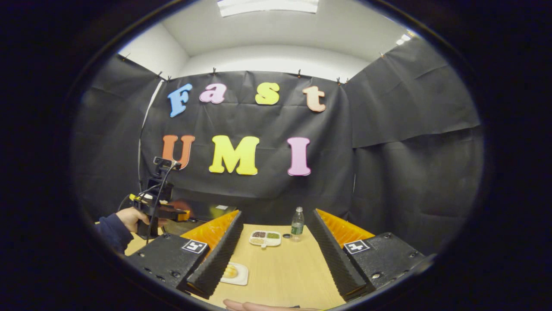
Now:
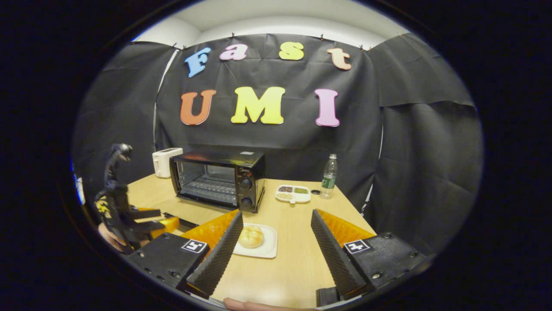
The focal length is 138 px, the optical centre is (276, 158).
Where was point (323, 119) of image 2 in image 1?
[295, 169]
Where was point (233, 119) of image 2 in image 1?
[210, 168]
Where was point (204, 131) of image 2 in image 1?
[185, 177]
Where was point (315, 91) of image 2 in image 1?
[288, 140]
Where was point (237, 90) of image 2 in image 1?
[214, 139]
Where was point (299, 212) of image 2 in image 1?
[268, 254]
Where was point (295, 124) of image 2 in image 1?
[268, 175]
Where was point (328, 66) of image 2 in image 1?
[302, 109]
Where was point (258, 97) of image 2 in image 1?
[234, 148]
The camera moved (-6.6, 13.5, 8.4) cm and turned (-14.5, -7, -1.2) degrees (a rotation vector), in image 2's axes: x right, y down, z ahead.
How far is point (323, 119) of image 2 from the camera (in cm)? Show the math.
In image 1: (295, 169)
Lens distortion: too large to triangulate
Estimated depth ≈ 86.7 cm
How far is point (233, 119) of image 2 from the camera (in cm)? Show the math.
In image 1: (210, 168)
Lens distortion: too large to triangulate
Estimated depth ≈ 89.2 cm
